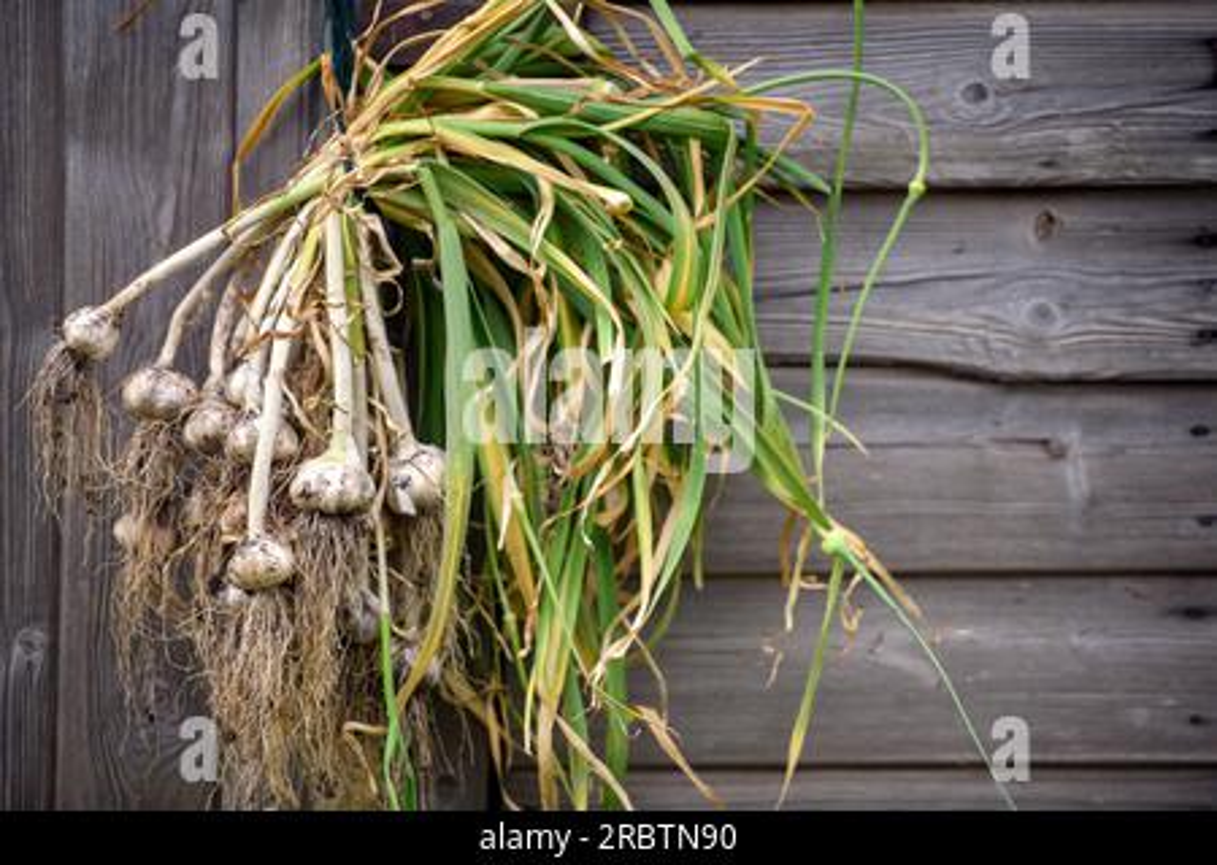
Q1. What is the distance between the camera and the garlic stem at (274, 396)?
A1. Approximately 3.7 ft.

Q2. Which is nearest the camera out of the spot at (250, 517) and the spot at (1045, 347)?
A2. The spot at (250, 517).

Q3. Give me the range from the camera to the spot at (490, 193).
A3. Approximately 4.0 ft.

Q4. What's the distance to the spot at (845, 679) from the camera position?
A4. Approximately 4.4 ft.

